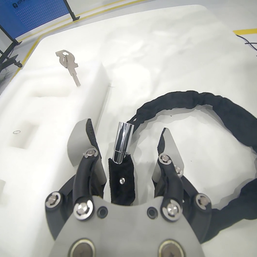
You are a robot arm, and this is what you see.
**How far does the silver key @ [67, 64] lie from the point of view of this shot in centimetres? No need to be exact.**
I'd say 18 centimeters.

**Looking at this photo, what's the depth of the white foam tray @ [8, 102] in centimetres? No need to be exact.**
About 22 centimeters.

**What's the distance to the spot at [245, 95] from the camera position in centimetres? No need to be exact.**
Estimated at 18 centimeters.

**How distant is the white foam tray @ [8, 102] from the silver key @ [67, 64] in centimetres? No need to be exact.**
Looks like 17 centimeters.

